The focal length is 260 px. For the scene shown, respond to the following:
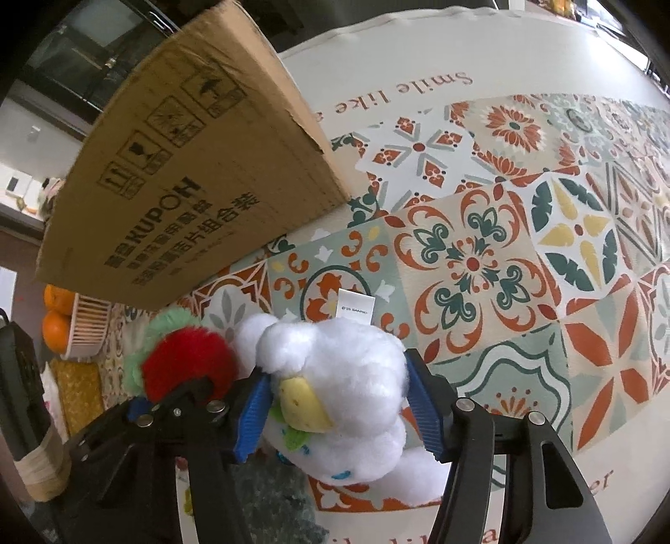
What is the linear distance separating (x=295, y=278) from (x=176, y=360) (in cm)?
10.1

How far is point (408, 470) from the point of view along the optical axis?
104mm

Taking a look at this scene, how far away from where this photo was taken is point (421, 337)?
0.144 metres

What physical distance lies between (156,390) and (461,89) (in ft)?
1.142

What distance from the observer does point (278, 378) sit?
0.099 metres

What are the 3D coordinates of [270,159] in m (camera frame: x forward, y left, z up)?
(0.114, 0.034, 0.065)

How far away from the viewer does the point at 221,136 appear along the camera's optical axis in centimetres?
9.0

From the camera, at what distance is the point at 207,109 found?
2.95 inches

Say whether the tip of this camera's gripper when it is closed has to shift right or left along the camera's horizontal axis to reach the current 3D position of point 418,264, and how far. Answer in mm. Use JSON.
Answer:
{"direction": "right", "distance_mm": 48}

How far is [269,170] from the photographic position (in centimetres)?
12.1

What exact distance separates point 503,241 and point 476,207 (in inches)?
1.13

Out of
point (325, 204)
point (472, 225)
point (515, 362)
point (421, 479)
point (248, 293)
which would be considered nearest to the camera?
point (421, 479)

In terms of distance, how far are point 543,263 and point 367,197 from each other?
0.424 feet

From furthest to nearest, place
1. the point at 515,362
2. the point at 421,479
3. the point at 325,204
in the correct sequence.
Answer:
the point at 325,204 → the point at 515,362 → the point at 421,479

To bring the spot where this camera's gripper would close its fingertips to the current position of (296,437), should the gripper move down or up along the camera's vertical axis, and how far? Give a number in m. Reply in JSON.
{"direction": "down", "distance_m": 0.028}

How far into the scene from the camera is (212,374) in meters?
0.149

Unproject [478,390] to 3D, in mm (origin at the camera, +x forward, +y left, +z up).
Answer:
(126, -81, -59)

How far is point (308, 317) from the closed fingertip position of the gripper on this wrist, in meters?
0.051

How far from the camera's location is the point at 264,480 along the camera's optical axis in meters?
0.134

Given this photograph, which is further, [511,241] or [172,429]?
[511,241]

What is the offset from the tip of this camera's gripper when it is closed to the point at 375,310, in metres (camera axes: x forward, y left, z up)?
(0.028, -0.021, 0.023)

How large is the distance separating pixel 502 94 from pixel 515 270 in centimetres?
17.7

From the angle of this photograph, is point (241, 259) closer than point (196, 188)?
No

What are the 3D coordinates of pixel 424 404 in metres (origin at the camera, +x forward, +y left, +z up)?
(0.082, -0.031, -0.042)

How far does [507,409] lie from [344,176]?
0.644 feet

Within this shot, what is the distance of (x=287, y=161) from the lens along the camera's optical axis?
0.395 ft
